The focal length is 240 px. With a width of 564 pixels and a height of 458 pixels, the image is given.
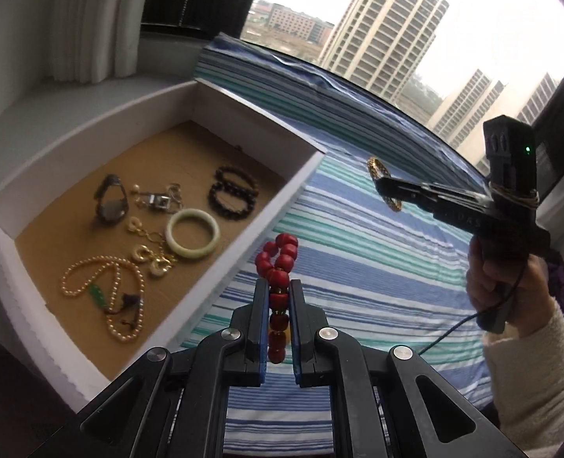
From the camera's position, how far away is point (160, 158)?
15.20 inches

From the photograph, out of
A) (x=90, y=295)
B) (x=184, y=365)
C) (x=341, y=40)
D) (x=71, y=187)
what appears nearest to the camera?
(x=184, y=365)

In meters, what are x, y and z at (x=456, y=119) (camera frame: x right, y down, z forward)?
(0.712, -0.438, 0.721)

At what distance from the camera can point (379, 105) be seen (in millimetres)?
668

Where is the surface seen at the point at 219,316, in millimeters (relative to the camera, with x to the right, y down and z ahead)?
(-78, 111, 285)

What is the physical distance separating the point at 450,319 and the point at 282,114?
2.262ft

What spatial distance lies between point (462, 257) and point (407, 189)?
0.602 m

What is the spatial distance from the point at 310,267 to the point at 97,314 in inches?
12.50

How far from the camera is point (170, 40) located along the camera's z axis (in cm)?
50.1

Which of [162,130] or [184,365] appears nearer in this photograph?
[184,365]

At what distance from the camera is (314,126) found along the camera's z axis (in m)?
0.656

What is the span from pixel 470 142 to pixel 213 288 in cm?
114.7

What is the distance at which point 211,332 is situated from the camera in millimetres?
271

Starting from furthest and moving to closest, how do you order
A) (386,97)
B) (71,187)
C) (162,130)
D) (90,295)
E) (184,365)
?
(386,97), (162,130), (71,187), (90,295), (184,365)

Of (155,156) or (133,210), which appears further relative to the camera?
(155,156)

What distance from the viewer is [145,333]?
23.4 centimetres

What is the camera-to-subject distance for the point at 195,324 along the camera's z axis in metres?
0.266

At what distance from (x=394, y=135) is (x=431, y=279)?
452mm

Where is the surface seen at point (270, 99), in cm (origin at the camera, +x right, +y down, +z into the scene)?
(-3.0, -36.5, 61.2)

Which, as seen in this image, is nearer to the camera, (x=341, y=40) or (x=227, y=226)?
(x=227, y=226)

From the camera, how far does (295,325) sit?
8.7 centimetres

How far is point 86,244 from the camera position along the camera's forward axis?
25.5cm

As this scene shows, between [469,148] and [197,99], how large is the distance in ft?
3.567
